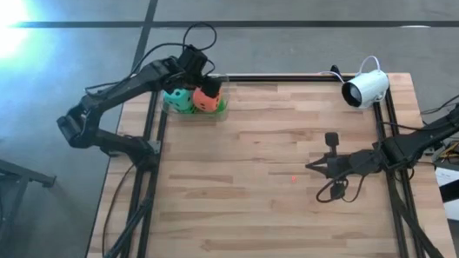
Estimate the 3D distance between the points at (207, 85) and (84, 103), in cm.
35.0
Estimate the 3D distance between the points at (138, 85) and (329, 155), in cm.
54.7
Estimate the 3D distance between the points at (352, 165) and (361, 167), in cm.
8.1
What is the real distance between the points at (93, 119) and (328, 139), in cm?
60.5
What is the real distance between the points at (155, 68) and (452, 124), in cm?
77.2
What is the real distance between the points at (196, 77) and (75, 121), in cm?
35.3
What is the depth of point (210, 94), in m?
0.901
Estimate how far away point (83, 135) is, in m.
0.659
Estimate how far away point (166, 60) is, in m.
0.786
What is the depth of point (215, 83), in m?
0.894
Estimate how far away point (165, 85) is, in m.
0.749
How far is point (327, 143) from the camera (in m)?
0.778
